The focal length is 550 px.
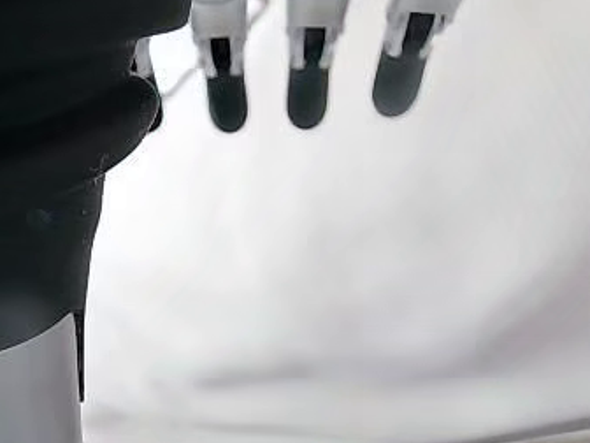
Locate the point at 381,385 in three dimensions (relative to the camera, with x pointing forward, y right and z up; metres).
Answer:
(0.335, 0.052, -0.099)

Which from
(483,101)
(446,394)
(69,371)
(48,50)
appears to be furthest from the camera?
(446,394)

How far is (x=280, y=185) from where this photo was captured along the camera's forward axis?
12.35 inches

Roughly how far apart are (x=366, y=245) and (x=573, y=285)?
94mm

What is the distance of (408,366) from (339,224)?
9.4 centimetres

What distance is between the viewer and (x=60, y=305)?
0.213ft

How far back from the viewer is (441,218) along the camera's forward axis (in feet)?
0.910

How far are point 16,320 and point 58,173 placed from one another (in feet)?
0.063

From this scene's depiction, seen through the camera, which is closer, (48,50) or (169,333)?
(48,50)

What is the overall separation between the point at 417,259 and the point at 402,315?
0.114ft

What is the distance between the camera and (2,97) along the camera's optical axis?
4.9cm

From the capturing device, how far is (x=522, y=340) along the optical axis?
0.295 m

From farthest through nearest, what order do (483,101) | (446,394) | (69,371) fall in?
(446,394) → (483,101) → (69,371)

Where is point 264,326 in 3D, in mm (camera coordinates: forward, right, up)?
(331, -18, -63)

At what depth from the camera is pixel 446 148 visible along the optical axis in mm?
272

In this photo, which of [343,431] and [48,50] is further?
[343,431]

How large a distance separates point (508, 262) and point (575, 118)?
2.66 inches

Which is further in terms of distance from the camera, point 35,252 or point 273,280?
point 273,280

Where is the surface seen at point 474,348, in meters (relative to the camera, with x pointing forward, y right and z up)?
(0.303, 0.095, -0.068)

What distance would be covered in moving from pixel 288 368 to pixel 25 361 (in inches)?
11.35

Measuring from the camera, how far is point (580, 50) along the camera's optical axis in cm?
24.9

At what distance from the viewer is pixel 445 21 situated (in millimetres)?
145

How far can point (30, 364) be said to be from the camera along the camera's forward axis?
65 mm
